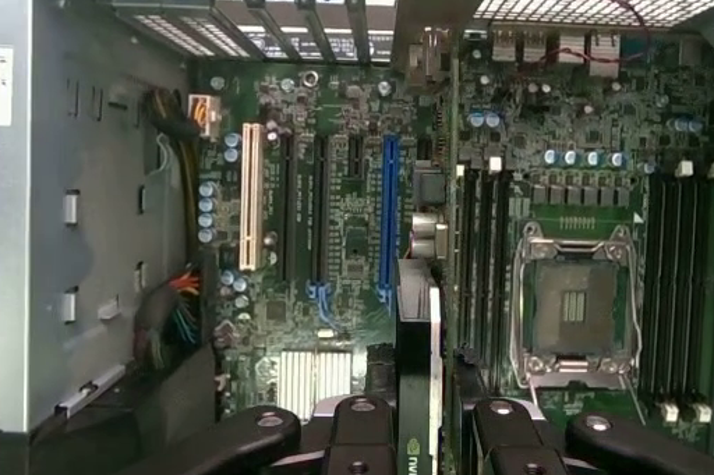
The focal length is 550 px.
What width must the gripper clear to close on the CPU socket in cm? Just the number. 7.6
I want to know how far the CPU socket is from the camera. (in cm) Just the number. 33.7
